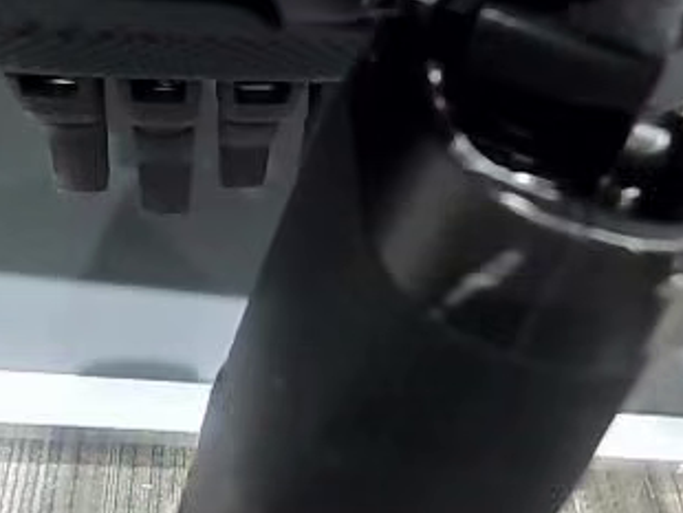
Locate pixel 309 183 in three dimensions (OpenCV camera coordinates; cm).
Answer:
(-0.3, -0.7, 6.8)

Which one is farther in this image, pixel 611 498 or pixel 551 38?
pixel 611 498

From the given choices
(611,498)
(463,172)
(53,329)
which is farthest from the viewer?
(611,498)

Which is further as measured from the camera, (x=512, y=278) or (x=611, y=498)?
(x=611, y=498)

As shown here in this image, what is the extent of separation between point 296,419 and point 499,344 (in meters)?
0.026

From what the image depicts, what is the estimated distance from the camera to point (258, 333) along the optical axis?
7.9 centimetres

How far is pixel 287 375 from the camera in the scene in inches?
2.92

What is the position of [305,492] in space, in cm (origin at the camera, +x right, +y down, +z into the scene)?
(-0.5, 2.6, 7.8)

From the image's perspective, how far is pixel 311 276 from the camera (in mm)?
68

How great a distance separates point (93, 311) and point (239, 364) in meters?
0.397

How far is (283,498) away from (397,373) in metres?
0.027

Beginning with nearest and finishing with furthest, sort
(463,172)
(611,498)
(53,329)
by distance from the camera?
1. (463,172)
2. (53,329)
3. (611,498)

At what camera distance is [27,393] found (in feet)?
1.362

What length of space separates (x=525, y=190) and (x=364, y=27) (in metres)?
0.023

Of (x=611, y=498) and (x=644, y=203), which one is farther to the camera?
(x=611, y=498)

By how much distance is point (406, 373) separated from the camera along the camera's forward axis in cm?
6.4

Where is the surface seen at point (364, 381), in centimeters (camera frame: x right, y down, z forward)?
(0.2, 1.2, 6.7)

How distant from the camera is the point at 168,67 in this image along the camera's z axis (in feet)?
0.237

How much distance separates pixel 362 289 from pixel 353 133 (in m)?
0.014

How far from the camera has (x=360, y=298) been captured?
0.208ft

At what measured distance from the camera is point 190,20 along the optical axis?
0.200 ft

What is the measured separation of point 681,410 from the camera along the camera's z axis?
60.7 cm

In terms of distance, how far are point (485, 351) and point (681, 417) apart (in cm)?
61.3
